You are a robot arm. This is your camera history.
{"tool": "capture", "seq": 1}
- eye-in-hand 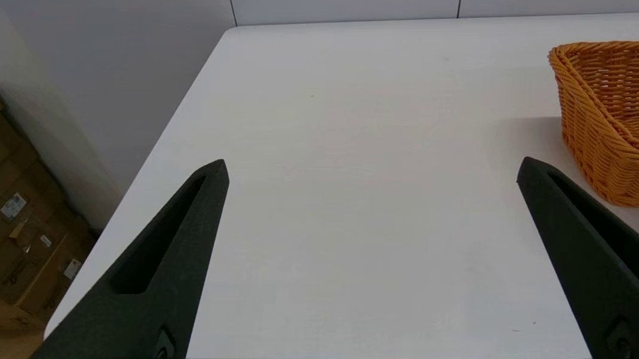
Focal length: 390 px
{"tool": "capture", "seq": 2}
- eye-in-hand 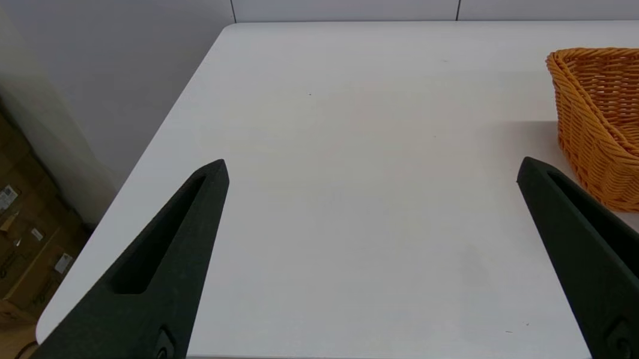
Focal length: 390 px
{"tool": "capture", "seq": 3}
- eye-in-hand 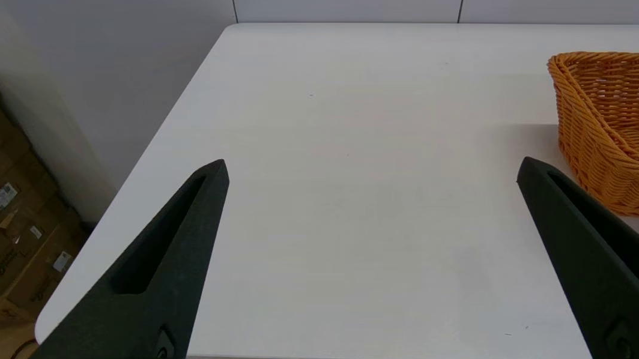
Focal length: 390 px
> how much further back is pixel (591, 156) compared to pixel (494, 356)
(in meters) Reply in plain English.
0.063 meters more distance.
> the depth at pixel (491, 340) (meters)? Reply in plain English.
It's roughly 0.266 meters from the lens.
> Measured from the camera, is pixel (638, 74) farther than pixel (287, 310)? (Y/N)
Y.
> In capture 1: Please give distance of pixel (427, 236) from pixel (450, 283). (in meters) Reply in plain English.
Somewhere around 0.049 meters.
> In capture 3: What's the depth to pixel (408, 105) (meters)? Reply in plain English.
It's 0.492 meters away.
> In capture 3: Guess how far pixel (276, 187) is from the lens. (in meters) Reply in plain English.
Roughly 0.394 meters from the viewpoint.
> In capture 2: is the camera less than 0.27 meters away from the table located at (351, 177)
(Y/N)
N.
